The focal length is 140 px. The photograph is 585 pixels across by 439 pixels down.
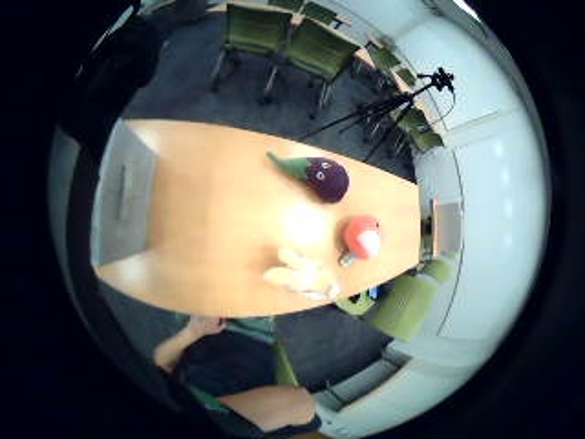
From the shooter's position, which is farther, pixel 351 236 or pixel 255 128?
pixel 255 128

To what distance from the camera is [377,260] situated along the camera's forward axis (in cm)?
46.4

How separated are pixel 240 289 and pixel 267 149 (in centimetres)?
35.6

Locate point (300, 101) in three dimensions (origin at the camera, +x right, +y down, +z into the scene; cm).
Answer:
(4.2, -122.6, 127.7)

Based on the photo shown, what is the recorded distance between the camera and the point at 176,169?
242mm

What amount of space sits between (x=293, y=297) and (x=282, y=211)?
0.764ft

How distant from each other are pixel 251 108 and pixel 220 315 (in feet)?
4.930

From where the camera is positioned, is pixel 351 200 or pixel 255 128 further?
pixel 255 128

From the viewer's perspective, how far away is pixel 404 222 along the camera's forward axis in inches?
22.20

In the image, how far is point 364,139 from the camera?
1.593m

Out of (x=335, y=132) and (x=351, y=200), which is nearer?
(x=351, y=200)

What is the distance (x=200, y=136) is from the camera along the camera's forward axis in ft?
0.869

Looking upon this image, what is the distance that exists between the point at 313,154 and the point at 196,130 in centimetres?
32.1

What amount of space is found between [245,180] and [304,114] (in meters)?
1.381

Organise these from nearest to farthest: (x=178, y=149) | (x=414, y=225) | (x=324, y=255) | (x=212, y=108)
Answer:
(x=178, y=149) → (x=324, y=255) → (x=414, y=225) → (x=212, y=108)

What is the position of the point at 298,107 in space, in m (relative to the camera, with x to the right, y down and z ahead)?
(0.021, -1.127, 1.262)

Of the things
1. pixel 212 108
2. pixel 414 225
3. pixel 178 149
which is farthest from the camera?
pixel 212 108

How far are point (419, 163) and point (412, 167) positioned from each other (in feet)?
1.127

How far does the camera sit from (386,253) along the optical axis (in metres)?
0.489

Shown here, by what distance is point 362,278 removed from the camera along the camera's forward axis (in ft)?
1.407

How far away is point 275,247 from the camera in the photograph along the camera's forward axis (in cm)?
32.7

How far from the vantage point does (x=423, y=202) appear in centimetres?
212.6

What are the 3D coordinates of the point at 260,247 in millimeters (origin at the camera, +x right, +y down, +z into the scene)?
(-86, 86, 314)
